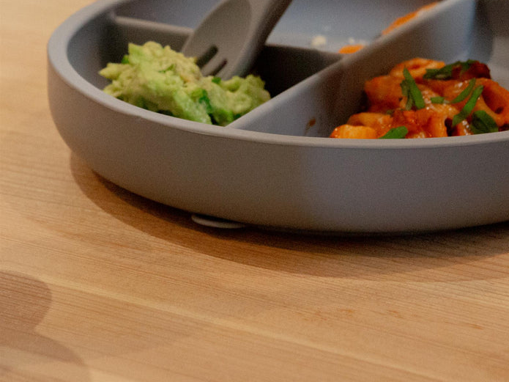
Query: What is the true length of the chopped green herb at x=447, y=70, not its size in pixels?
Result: 1.8 cm.
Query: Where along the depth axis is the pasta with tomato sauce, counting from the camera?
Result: 40.8 cm.
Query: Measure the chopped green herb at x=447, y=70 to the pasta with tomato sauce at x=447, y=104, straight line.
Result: 2.7 cm.
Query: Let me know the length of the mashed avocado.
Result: 5.1 cm.
